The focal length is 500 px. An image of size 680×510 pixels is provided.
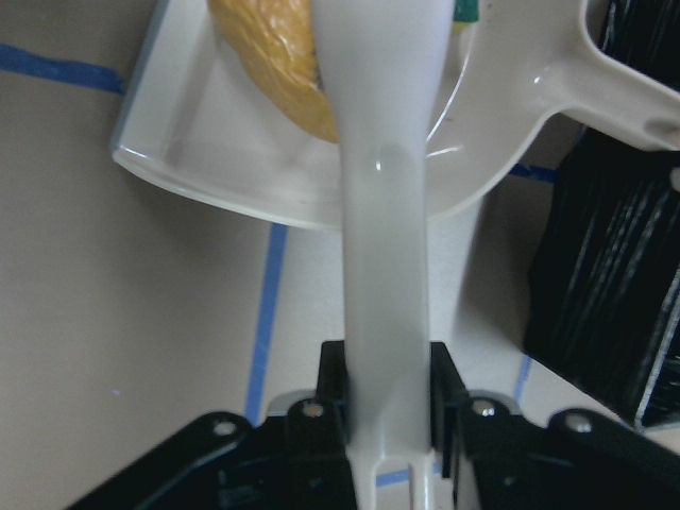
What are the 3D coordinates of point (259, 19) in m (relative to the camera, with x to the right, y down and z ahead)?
(-0.036, -0.094, 0.199)

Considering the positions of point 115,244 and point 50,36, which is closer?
point 50,36

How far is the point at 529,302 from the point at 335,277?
0.180 m

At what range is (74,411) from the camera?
0.795 feet

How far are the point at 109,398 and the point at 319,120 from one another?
172 millimetres

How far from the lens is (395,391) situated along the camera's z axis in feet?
0.443

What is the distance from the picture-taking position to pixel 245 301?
0.891 feet

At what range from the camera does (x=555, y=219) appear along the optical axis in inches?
14.71

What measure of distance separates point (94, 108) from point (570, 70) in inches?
8.51

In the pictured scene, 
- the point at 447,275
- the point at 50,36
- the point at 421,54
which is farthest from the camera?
the point at 447,275

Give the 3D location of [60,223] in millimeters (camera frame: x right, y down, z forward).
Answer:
(-127, -13, 218)

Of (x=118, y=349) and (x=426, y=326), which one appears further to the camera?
(x=118, y=349)

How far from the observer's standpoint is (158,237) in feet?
0.788

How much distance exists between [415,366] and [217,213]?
15.2 cm

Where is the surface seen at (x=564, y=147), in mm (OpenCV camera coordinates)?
(158, -78, 365)

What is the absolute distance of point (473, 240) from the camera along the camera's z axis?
34.4 cm

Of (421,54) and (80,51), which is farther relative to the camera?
(80,51)

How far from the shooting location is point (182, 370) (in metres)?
0.264

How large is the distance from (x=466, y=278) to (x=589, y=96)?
15.2 centimetres

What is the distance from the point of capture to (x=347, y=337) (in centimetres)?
13.9

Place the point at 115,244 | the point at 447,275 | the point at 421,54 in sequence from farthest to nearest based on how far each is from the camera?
the point at 447,275, the point at 115,244, the point at 421,54

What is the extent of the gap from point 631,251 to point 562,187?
0.070 meters

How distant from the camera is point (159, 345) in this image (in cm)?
25.4
